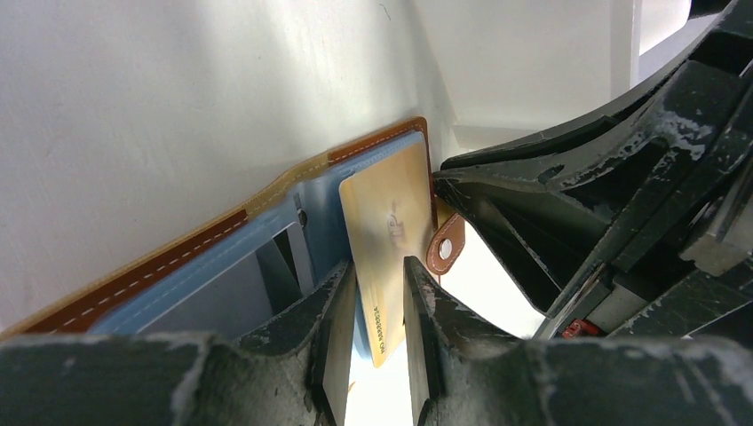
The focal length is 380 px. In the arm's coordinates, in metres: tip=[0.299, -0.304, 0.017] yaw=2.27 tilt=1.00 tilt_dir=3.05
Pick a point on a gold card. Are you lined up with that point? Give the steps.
Gold card: pixel (386, 214)
Going straight down, the gripper lands at: (377, 262)
Error right in the image ≈ 0.006 m
Error up in the image ≈ 0.018 m
Image right, in the arm's axes = (cos(yaw), sin(yaw)) = (cos(2.27), sin(2.27)) = (-0.644, 0.765)
Image up, in the arm's axes = (-sin(yaw), cos(yaw)) = (-0.765, -0.644)
Move = error right · image right + error up · image up = 0.006 · (-0.644, 0.765) + 0.018 · (-0.765, -0.644) = (-0.018, -0.007) m
Goal = tip + move = (0.299, -0.304) + (-0.018, -0.007) = (0.281, -0.311) m
Distance to move = √((-0.018)² + (-0.007)²) = 0.019 m
Lined up (within 0.02 m)? 0.019 < 0.02, so yes
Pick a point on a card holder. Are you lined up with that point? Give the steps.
Card holder: pixel (152, 280)
Going straight down, the gripper lands at: (377, 262)
Error right in the image ≈ -0.076 m
Error up in the image ≈ 0.015 m, after correcting for the viewing angle (in raw pixels, the point is below the landing spot)
Image right, in the arm's axes = (cos(yaw), sin(yaw)) = (cos(2.27), sin(2.27)) = (-0.644, 0.765)
Image up, in the arm's axes = (-sin(yaw), cos(yaw)) = (-0.765, -0.644)
Move = error right · image right + error up · image up = -0.076 · (-0.644, 0.765) + 0.015 · (-0.765, -0.644) = (0.037, -0.068) m
Goal = tip + move = (0.299, -0.304) + (0.037, -0.068) = (0.336, -0.372) m
Distance to move = √(0.037² + (-0.068)²) = 0.077 m
Lined up (within 0.02 m)? 0.077 ≥ 0.02, so no
